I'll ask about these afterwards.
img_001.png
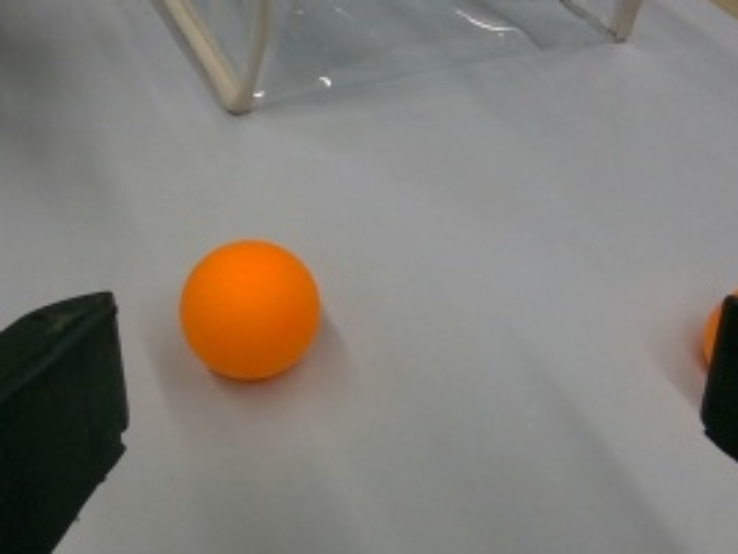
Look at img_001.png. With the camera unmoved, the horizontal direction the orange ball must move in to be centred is right.
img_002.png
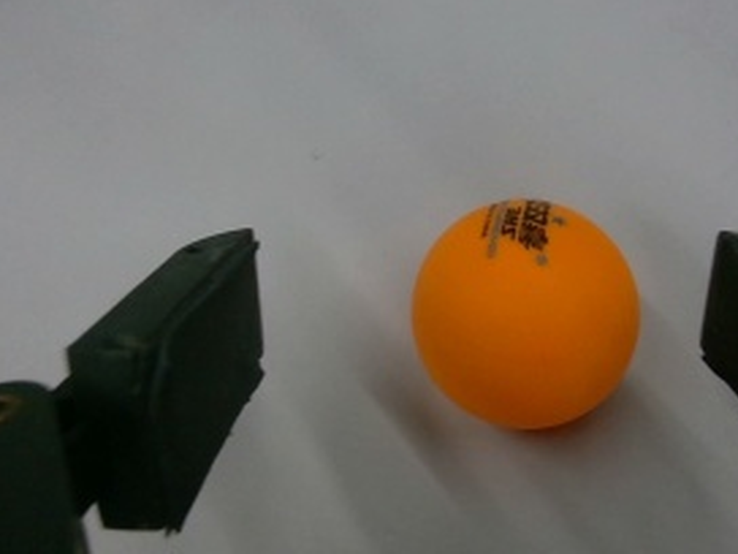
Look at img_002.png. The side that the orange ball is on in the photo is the right.
